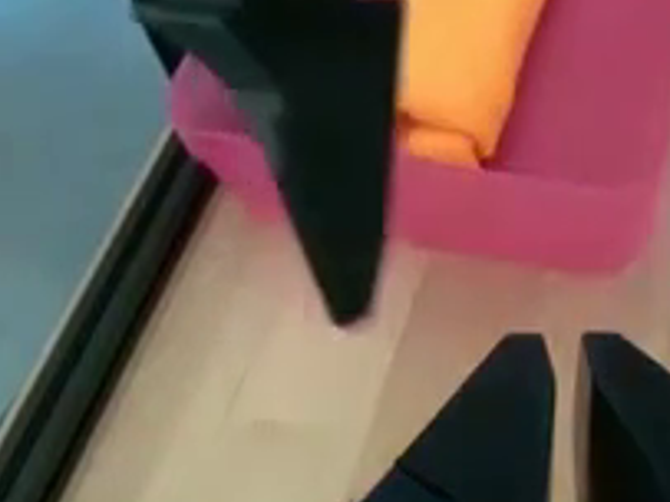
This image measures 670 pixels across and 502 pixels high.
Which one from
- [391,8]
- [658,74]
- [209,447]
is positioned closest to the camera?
[391,8]

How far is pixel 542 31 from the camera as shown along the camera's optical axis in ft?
1.53

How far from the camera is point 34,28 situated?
1.86 metres

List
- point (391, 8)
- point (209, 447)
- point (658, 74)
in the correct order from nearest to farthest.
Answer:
1. point (391, 8)
2. point (209, 447)
3. point (658, 74)

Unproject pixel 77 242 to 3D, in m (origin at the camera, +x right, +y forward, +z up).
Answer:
(-0.359, 1.579, 0.013)

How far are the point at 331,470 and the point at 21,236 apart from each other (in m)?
1.31

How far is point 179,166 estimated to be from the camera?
453 millimetres

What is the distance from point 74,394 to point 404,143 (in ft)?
0.50

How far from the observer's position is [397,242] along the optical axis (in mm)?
427

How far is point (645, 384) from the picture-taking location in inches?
3.47

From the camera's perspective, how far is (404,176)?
0.38m

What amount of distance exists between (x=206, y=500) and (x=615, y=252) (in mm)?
169

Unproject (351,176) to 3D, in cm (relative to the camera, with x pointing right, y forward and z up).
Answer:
(0.4, 23.5, 1.6)

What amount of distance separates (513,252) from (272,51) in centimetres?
20.3

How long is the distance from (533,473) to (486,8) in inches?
14.77

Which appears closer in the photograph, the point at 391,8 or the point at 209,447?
the point at 391,8

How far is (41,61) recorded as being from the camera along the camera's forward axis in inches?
71.45

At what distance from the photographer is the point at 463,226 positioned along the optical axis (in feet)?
1.28

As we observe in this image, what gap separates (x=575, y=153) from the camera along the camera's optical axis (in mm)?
429

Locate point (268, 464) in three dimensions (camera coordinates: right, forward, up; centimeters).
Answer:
(-2.2, 38.8, -7.5)

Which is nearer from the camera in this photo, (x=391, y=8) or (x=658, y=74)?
(x=391, y=8)

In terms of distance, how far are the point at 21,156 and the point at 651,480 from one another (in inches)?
67.29
